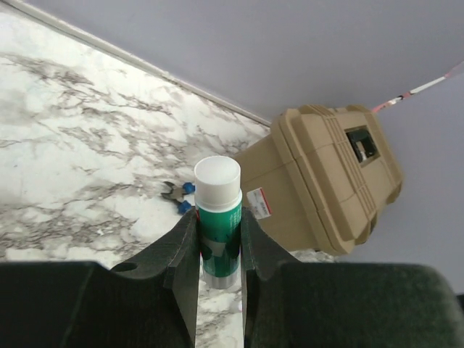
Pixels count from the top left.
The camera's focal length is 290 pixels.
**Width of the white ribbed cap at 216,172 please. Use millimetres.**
About 17 millimetres.

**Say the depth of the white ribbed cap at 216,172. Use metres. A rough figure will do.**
Approximately 0.11 metres.

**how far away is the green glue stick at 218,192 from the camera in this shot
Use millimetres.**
105 millimetres.

